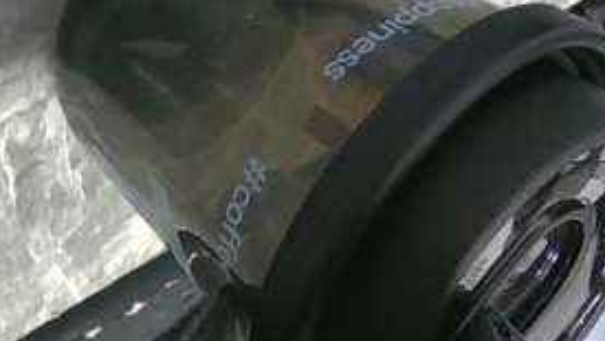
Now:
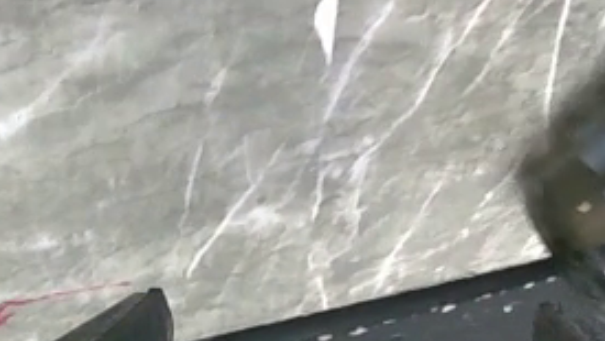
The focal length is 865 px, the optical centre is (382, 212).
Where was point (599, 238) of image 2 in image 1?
moved
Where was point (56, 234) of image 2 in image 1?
out of view
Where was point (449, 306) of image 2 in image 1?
hidden
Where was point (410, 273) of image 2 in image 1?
hidden
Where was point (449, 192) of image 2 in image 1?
hidden
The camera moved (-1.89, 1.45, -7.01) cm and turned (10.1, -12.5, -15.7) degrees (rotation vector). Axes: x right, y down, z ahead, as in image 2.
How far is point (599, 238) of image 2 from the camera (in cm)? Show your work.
Match in image 1: it moved, so can't triangulate
Estimated depth: about 27.4 cm
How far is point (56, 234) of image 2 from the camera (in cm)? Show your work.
Match in image 1: out of view, so can't triangulate
Estimated depth: about 23.8 cm
